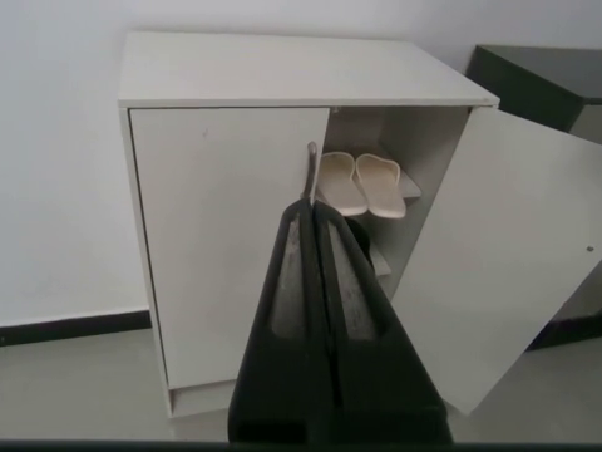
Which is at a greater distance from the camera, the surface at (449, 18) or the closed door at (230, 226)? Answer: The surface at (449, 18).
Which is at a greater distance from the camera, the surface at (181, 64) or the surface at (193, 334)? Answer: The surface at (193, 334).
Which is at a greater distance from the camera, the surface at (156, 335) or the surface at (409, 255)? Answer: The surface at (409, 255).
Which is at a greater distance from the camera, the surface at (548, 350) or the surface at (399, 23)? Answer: The surface at (548, 350).
